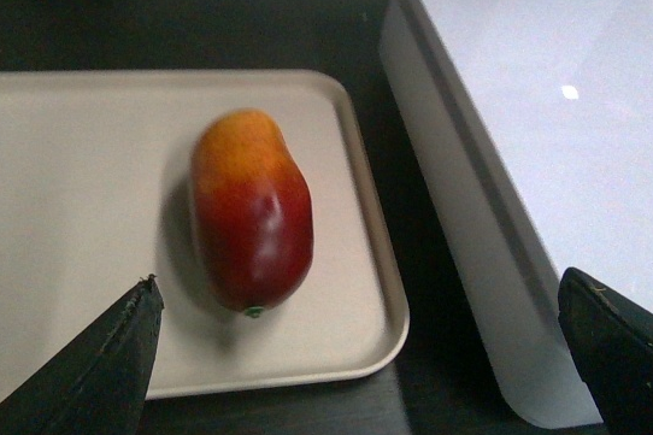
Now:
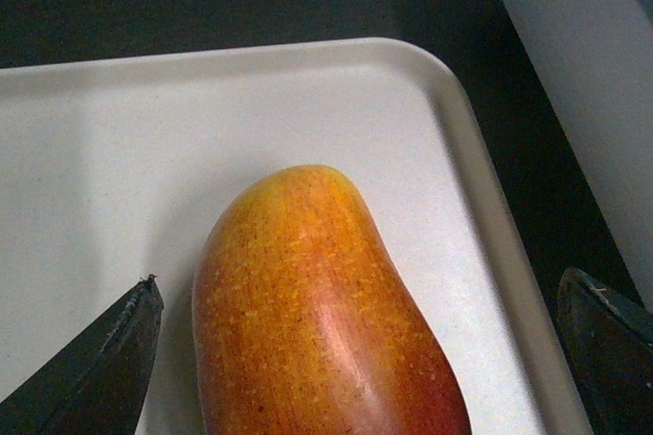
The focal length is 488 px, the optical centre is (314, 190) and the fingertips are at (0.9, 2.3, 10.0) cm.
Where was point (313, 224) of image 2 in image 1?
[253, 131]
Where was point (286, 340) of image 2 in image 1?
[235, 177]
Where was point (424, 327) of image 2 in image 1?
[302, 178]
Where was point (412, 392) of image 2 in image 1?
[290, 200]
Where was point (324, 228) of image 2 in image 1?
[258, 133]
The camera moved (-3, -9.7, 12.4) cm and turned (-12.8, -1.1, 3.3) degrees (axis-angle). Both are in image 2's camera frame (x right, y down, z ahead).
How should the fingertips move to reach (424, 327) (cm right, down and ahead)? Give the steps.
Same point in image 1: (302, 178)
Lens distortion: small
With the camera's turn undone = (302, 178) rotated by (12.8, 1.1, -3.3) degrees = (307, 67)
Parallax in y = 67 - 327 = -260 px
Pixels from centre = 67 - 190 = -123 px
Depth = (focal length * move down - pixels from centre * move ahead) / parallax = (488 * (-9.7) - (-123) * 12.4) / (-260) = (-4733.6 - (-1525.2)) / (-260) = -3208.4 / (-260) = 12.3 cm
Right of the camera = (x - centre x) * depth / focal length = (424 - 314) * 12.3 / 488 = 2.8 cm
Down from the camera = (y - centre y) * depth / focal length = (327 - 190) * 12.3 / 488 = 3.5 cm
From the fingertips = (right, down, depth) - fingertips = (2.8, 3.5, 12.3) - (0.9, 2.3, 10.0) = (1.9, 1.2, 2.3) cm
Between the fingers? no
